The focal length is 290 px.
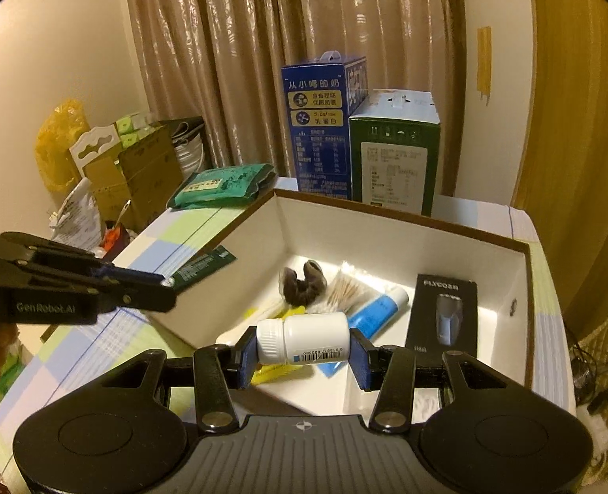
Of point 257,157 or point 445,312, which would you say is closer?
point 445,312

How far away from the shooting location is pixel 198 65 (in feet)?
4.360

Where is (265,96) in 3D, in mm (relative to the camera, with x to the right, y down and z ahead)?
(-196, -782, 1380)

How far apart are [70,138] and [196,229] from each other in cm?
122.2

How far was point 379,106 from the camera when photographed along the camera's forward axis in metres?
0.418

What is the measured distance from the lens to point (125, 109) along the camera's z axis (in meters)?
1.569

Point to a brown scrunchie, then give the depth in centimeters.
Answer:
[302,285], 38.7 centimeters

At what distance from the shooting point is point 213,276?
344mm

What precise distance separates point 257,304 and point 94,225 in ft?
3.425

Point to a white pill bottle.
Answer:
[304, 338]

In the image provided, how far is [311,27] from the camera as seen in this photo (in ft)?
3.568

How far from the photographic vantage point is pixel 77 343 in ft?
1.204

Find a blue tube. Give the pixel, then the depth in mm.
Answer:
(377,312), 341 mm

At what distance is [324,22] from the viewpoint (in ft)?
3.536

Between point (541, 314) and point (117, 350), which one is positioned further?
point (117, 350)

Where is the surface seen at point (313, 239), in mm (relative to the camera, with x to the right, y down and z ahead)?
(13, -11, 433)

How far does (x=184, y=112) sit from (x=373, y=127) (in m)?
1.696

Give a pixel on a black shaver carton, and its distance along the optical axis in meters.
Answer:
(443, 314), 0.296 meters

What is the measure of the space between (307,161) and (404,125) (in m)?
0.163

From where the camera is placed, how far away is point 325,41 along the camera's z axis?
1136 mm
